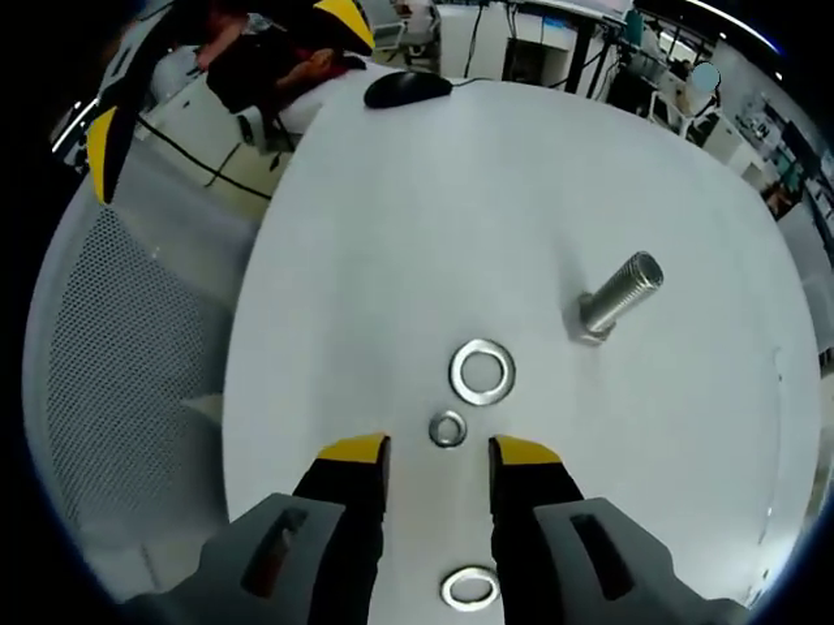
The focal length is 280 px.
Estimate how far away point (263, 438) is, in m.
0.127
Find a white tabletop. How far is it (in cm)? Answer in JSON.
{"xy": [390, 235], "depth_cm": 17.3}
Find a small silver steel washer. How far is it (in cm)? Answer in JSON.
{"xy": [448, 430], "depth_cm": 12.8}
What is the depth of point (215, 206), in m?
0.156
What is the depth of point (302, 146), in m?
0.228
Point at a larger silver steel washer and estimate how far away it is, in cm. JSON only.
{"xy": [482, 371], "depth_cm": 13.8}
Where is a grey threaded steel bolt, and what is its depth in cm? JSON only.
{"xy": [620, 297], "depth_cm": 10.2}
